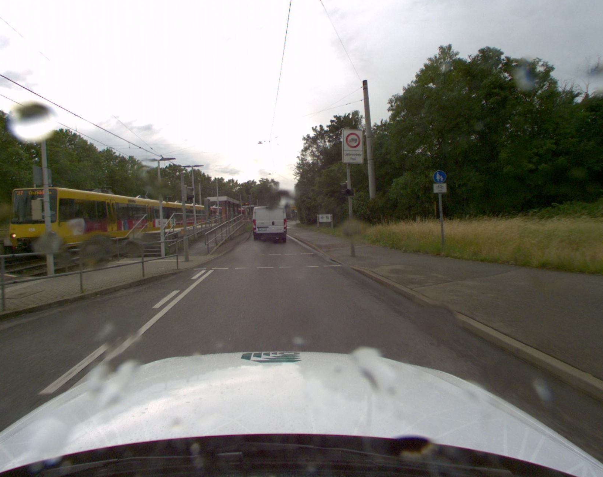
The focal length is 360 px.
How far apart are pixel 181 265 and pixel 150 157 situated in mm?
5808

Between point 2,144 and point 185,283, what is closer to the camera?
point 185,283

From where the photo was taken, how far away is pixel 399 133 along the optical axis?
26.0m

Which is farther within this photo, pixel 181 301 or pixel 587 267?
pixel 587 267

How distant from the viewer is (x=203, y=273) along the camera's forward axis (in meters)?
9.79

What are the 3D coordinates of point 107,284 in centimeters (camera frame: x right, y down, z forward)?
(-426, 99, 750)

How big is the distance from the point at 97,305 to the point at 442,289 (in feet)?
19.8

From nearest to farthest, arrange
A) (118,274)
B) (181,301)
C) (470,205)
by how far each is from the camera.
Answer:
(181,301) < (118,274) < (470,205)

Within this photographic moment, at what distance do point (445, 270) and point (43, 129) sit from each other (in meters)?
11.1

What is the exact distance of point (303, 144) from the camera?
42308mm

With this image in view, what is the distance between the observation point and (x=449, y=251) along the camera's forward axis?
12.1m

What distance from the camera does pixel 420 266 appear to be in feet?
31.0

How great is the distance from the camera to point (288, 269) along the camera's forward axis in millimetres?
10144

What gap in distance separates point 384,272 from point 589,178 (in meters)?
20.2

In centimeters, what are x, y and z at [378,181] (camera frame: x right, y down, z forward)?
(629, -479, 3070)

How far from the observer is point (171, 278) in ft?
28.9

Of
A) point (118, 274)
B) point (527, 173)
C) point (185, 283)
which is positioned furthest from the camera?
point (527, 173)

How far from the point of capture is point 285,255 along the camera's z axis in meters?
14.0

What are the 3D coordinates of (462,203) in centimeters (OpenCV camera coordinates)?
(1043, -231, 2468)

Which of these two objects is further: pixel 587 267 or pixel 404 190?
pixel 404 190

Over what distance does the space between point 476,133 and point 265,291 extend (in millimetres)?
21267

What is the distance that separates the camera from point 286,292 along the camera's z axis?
713 cm

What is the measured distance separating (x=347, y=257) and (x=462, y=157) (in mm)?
20420
